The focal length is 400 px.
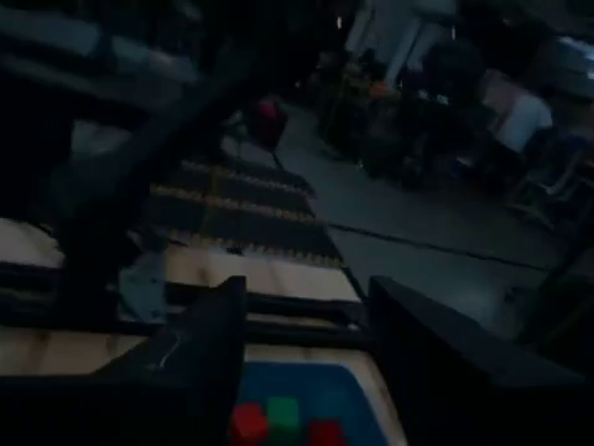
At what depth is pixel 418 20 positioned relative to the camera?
414.6cm

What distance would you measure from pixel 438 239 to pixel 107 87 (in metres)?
3.125

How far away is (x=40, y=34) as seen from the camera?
61.4 centimetres

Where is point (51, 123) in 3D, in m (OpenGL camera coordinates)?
(-0.386, 0.157, -0.606)

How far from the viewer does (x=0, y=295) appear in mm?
368

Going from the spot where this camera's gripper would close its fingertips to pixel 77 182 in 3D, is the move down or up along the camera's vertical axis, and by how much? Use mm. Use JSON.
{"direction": "up", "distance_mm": 54}

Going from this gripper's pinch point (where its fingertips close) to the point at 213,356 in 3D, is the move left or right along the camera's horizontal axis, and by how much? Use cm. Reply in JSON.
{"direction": "left", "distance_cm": 1.9}

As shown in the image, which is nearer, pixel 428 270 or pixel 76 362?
pixel 76 362

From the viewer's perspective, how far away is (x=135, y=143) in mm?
360

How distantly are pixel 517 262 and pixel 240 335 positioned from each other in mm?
4051

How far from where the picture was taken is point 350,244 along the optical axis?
8.994ft

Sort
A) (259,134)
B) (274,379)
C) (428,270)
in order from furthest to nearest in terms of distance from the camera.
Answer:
(259,134) → (428,270) → (274,379)

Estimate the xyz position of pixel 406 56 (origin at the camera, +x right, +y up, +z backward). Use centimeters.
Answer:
(112.5, 172.1, -422.8)

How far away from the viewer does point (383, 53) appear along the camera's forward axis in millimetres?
4250

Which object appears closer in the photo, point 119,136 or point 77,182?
point 77,182

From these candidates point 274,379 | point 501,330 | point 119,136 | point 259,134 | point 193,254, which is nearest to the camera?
point 274,379

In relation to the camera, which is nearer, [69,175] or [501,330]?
[69,175]

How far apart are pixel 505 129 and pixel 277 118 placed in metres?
2.451

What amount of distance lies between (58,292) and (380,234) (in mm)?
2749

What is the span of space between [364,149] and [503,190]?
5.422ft

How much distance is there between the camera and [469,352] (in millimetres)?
67

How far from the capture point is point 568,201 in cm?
423.1

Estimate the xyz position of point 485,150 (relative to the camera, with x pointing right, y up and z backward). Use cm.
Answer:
(203.6, 78.4, -447.8)

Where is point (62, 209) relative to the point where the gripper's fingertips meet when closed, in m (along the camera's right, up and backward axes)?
(-0.202, 0.030, -0.218)

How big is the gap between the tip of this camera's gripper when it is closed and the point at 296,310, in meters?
0.434

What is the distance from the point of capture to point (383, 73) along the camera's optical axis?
428.7 cm

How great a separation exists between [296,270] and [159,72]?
1.581 ft
